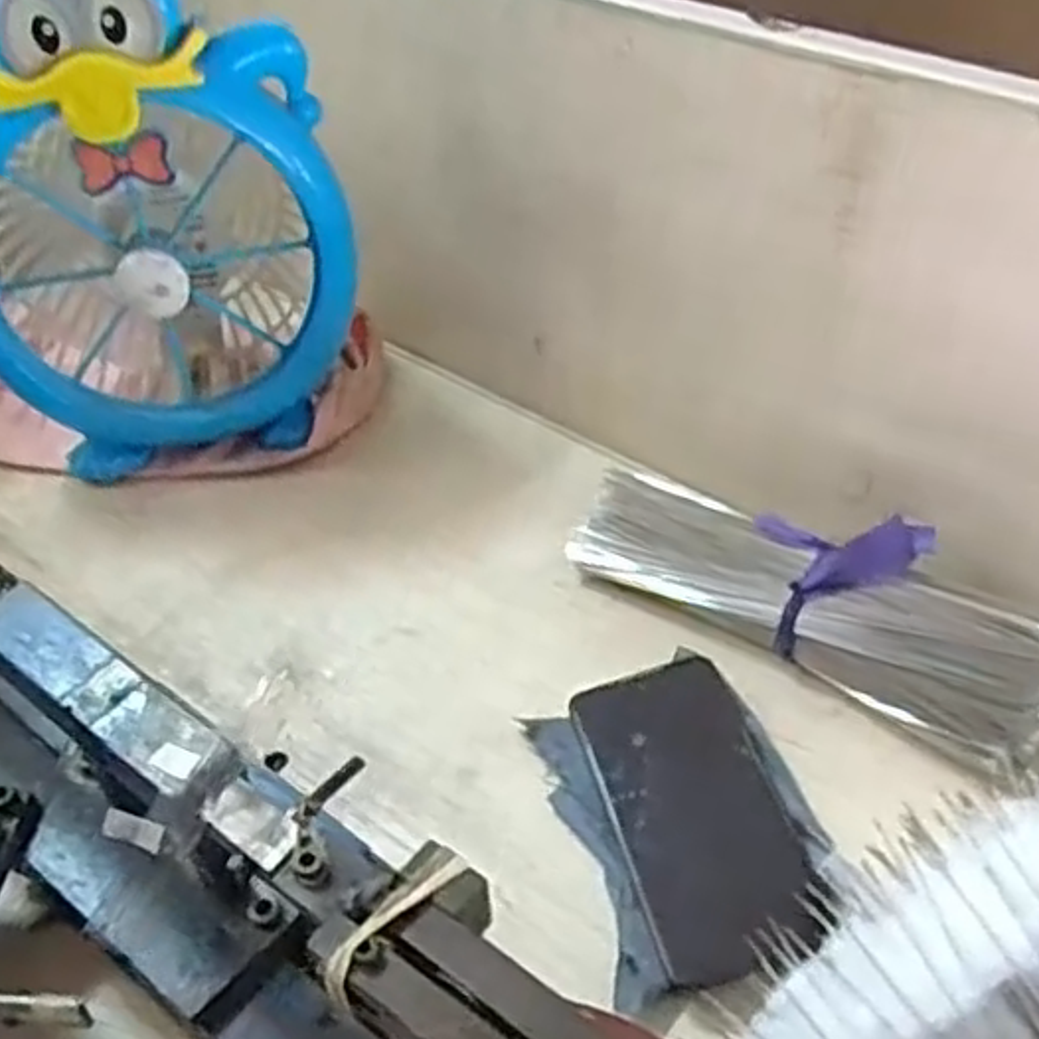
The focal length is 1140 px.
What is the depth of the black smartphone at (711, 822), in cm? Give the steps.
Edges: (649, 669), (761, 968)
Actual size across the line of sight ≈ 15.0 cm
Size in the image = √((761 - 649)² + (968 - 669)²) = 319 px
Depth = focal length × actual size / size in the image = 1140 × 15.0 / 319 = 53.6 cm
